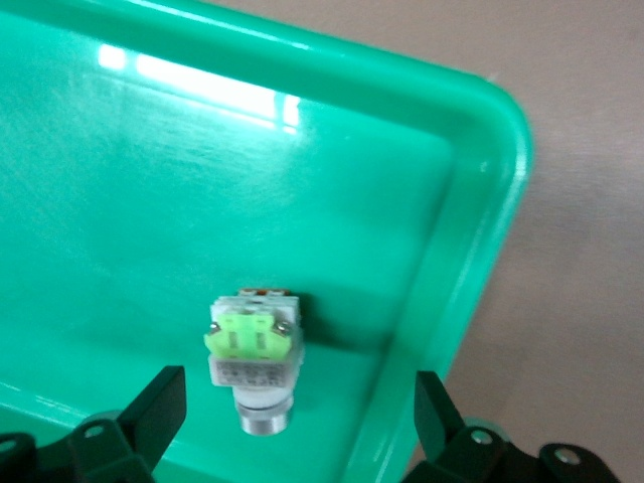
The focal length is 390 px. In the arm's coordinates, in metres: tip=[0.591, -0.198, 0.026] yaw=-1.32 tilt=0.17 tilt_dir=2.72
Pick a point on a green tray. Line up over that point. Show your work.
Green tray: pixel (356, 181)
Spot straight below the gripper: (311, 356)
Offset right in the picture ≈ 0.023 m
Offset up in the picture ≈ 0.086 m
Picture right, in the arm's axes = (cos(yaw), sin(yaw)) = (cos(-1.32), sin(-1.32)) = (0.248, -0.969)
Picture up, in the arm's axes = (-sin(yaw), cos(yaw)) = (0.969, 0.248)
Move = offset right × picture right + offset up × picture up = 0.023 × (0.248, -0.969) + 0.086 × (0.969, 0.248) = (0.089, -0.001) m
Target = tip + move = (0.591, -0.198) + (0.089, -0.001) = (0.680, -0.199) m
Distance to move = √(0.089² + (-0.001)²) = 0.089 m
Already lined up (within 0.02 m)? 0.089 ≥ 0.02, so no
